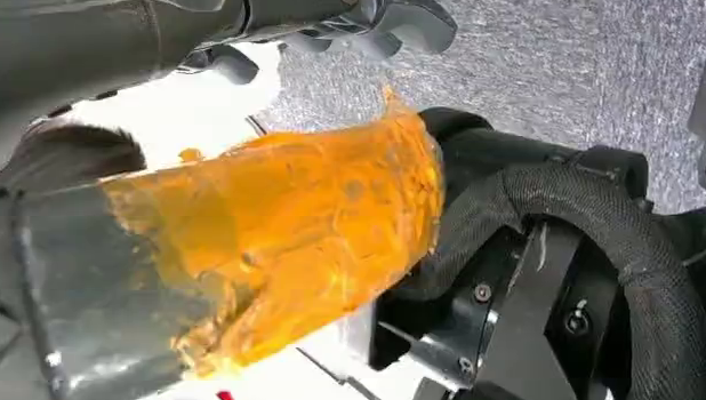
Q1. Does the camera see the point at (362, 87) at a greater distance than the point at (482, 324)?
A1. Yes

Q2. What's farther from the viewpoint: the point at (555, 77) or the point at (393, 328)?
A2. The point at (555, 77)

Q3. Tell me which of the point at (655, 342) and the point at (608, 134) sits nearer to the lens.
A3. The point at (655, 342)

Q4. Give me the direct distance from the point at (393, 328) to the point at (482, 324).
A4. 2.6 cm

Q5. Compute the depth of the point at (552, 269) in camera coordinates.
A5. 13.3 cm

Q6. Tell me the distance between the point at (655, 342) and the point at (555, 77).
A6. 60.8 cm

